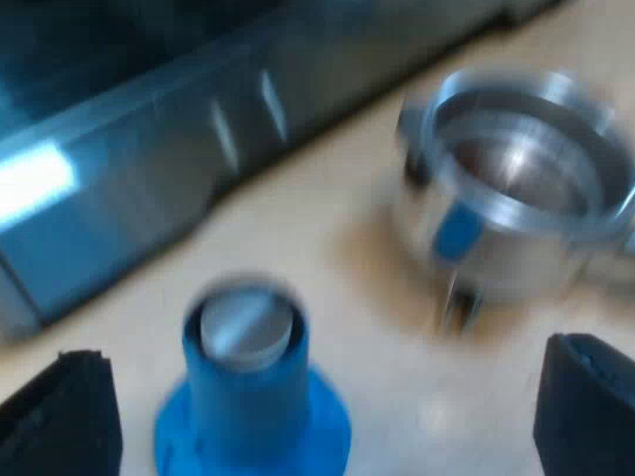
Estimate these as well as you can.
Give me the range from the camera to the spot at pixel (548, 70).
31.2cm.
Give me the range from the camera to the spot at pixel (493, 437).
20.2cm.
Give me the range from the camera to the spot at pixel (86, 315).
22.2cm.
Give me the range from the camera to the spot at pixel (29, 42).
22.1cm.
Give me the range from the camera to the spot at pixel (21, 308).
19.1cm.
